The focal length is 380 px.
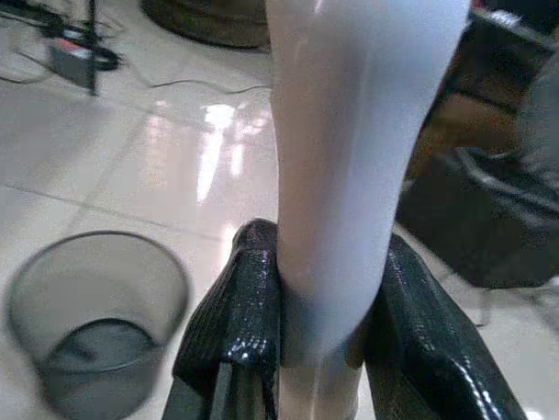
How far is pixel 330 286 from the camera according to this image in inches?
2.46

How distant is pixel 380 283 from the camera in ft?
0.222

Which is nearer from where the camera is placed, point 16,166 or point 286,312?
point 286,312

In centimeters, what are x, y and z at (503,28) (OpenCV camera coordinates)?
(62.0, -50.3, 100.6)

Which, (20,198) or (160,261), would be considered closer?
(160,261)

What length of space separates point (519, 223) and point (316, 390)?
43.65 inches

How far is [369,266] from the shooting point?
63mm

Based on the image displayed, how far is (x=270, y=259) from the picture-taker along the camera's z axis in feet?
0.230

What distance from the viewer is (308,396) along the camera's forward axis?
0.082 metres

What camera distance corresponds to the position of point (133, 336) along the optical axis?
2.369 feet

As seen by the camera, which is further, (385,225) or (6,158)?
(6,158)

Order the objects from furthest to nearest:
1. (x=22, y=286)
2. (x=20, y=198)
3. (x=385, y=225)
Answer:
(x=20, y=198)
(x=22, y=286)
(x=385, y=225)

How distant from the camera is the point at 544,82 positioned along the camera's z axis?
0.890 meters

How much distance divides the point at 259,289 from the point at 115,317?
0.756 metres

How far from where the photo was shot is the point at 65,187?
908 millimetres

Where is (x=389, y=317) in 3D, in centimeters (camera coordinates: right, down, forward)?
(1.9, 1.8, 6.2)

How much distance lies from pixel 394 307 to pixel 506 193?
112.0cm

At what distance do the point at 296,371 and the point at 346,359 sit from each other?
1.1cm

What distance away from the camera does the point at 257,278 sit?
2.55 inches

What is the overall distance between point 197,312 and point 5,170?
1.046 metres

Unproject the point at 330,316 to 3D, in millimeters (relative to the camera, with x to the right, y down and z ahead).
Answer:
(9, 19, 66)

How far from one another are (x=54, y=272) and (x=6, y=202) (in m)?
0.411

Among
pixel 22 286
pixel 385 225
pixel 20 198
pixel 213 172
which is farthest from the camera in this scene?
pixel 213 172
